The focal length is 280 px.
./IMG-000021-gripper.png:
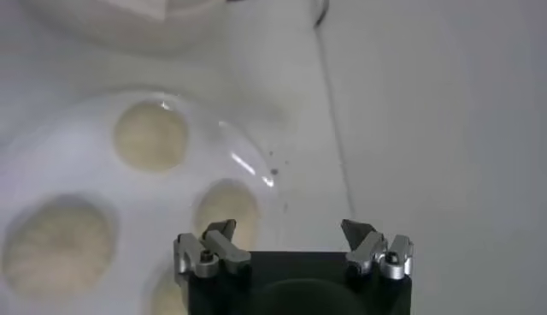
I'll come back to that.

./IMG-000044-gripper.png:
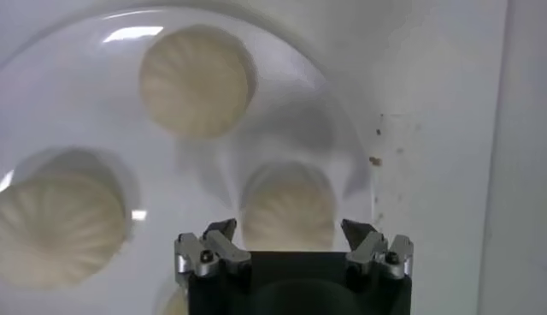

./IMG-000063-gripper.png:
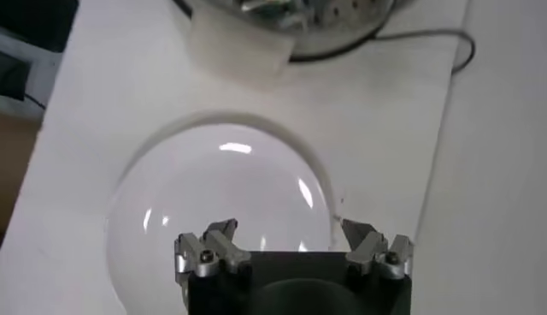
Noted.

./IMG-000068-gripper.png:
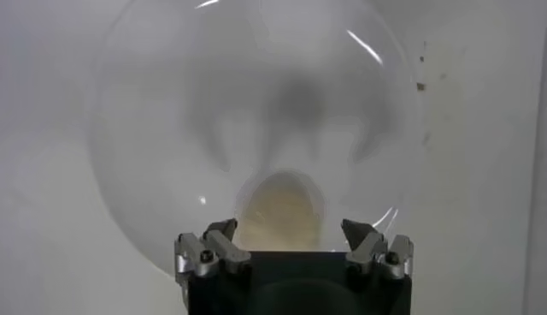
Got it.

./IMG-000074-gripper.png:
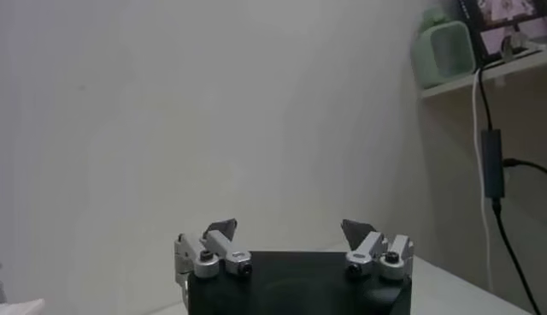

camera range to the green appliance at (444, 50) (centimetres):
69
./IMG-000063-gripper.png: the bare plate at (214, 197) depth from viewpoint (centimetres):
41
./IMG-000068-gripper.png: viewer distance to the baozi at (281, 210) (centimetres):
29
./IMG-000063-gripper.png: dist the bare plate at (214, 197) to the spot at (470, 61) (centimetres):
49
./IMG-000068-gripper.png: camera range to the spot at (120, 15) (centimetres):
26
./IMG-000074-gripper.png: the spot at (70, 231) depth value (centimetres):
53
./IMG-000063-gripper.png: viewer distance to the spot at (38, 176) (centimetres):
37
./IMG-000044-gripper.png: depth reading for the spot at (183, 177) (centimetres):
23
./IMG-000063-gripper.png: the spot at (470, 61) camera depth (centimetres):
48
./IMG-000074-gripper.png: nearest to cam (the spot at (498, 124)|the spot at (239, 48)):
spot at (239, 48)
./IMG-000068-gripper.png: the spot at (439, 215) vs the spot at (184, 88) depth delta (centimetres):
4
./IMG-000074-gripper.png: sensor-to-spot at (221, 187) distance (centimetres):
58
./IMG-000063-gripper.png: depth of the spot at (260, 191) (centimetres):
42
